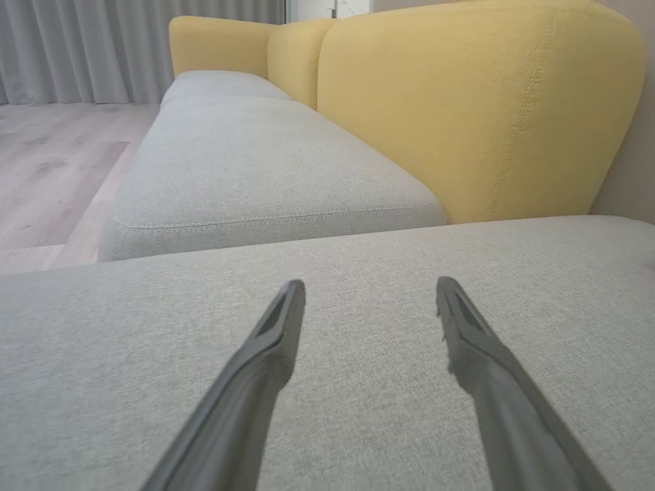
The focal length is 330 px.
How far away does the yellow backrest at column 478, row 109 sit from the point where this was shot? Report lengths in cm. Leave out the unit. 56.5
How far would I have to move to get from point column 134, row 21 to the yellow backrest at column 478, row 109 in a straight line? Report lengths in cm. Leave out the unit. 343.8
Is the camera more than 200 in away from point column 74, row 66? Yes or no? no
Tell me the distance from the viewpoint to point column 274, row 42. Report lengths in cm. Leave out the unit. 219.9
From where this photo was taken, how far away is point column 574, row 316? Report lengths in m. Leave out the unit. 0.245
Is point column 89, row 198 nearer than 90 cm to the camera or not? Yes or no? no
